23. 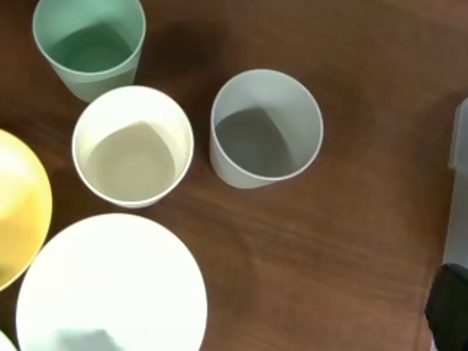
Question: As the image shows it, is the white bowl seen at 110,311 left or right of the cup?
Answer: left

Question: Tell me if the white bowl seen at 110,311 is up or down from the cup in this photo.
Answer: down

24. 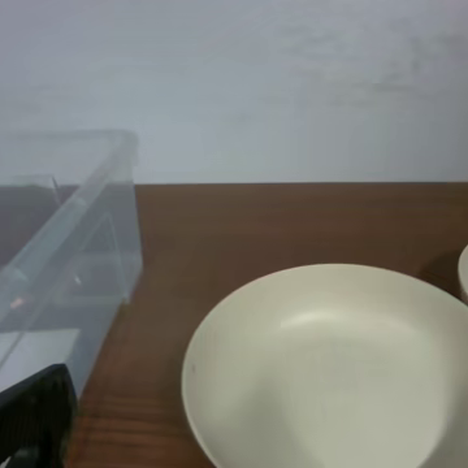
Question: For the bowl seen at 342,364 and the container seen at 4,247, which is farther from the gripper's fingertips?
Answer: container

